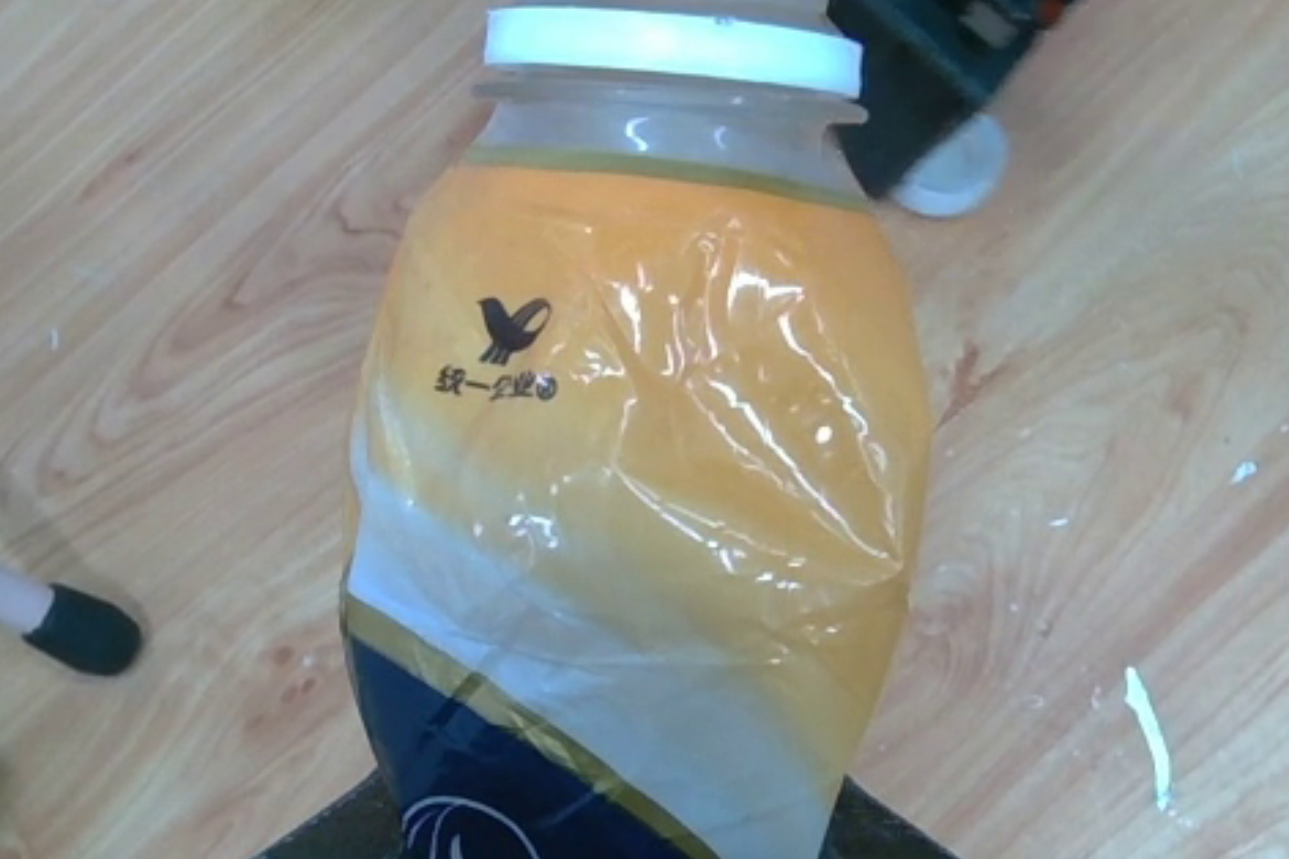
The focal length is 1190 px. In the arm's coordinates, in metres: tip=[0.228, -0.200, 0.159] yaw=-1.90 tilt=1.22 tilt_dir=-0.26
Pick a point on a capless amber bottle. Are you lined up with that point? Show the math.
Capless amber bottle: pixel (639, 482)
Where the gripper would land, going straight down: (617, 712)
Offset right in the image: about 0.013 m
Offset up in the image: about 0.001 m
Image right, in the arm's axes = (cos(yaw), sin(yaw)) = (cos(-1.90), sin(-1.90)) = (-0.323, -0.946)
Image up, in the arm's axes = (-sin(yaw), cos(yaw)) = (0.946, -0.323)
Move = offset right * image right + offset up * image up = 0.013 * (-0.323, -0.946) + 0.001 * (0.946, -0.323) = (-0.003, -0.013) m
Goal = tip + move = (0.228, -0.200) + (-0.003, -0.013) = (0.225, -0.213) m
Length of the move = sqrt((-0.003)^2 + (-0.013)^2) = 0.013 m
Lined up (within 0.02 m)? 0.013 < 0.02, so yes
